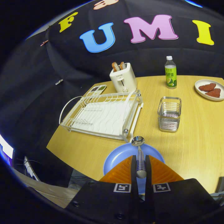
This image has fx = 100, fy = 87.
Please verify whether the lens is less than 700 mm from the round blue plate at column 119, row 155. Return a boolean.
True
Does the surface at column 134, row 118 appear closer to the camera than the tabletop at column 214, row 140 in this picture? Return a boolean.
False
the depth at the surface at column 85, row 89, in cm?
120
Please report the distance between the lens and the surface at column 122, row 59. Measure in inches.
29
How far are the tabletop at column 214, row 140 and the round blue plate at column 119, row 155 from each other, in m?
0.33
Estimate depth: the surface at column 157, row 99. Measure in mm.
471
